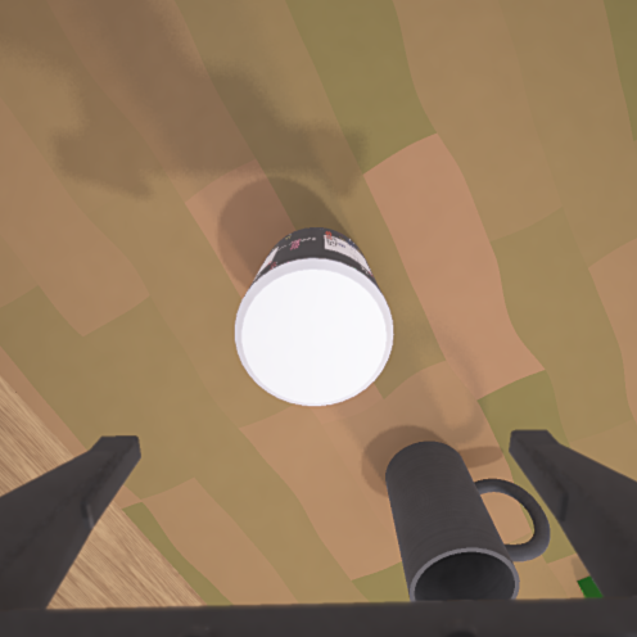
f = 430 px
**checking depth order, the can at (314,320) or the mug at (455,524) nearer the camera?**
can

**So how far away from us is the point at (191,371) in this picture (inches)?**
12.8

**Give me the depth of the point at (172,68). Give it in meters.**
0.257

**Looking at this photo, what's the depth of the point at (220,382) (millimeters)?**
328

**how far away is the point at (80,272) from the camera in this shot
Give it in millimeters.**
300

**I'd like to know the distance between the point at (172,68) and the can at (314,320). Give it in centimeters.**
18.4

